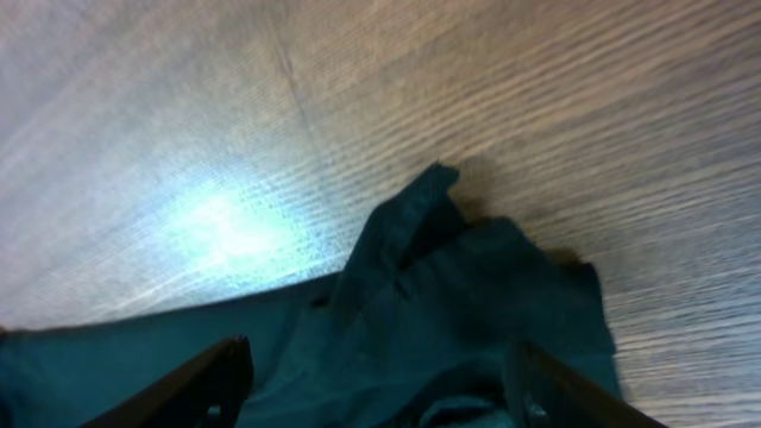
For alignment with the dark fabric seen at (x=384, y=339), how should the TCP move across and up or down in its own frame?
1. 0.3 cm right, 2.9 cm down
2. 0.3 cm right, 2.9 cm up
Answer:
1
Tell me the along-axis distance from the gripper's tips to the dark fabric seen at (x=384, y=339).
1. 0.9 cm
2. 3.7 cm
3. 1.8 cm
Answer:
2
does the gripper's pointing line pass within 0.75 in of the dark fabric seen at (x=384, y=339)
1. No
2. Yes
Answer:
1
